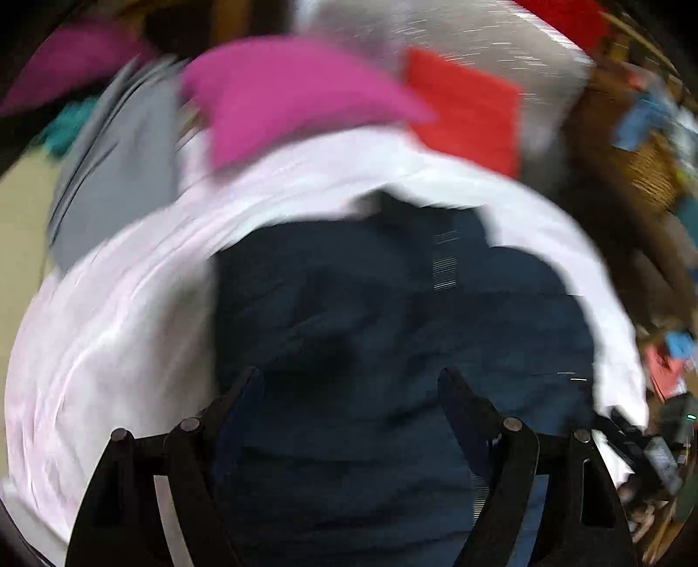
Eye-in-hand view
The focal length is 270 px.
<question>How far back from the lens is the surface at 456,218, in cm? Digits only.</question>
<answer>31.8</answer>
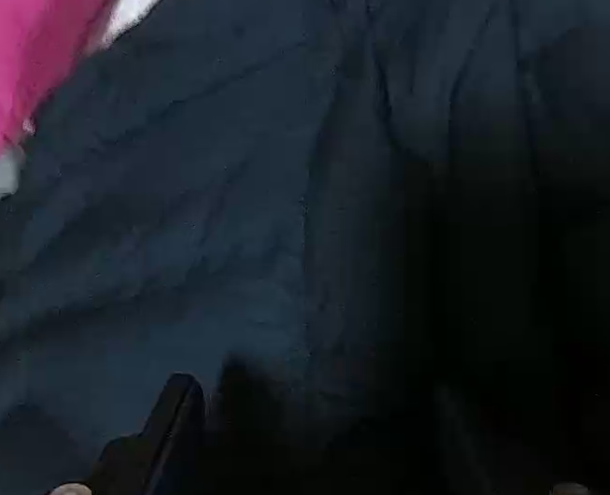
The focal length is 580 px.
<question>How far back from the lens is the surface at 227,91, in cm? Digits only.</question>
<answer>21.5</answer>
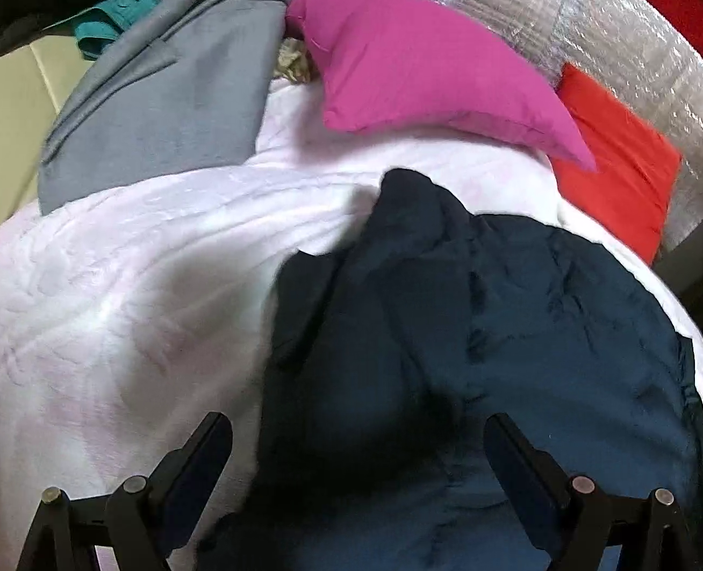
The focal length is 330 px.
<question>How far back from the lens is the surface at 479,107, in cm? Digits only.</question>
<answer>30.9</answer>
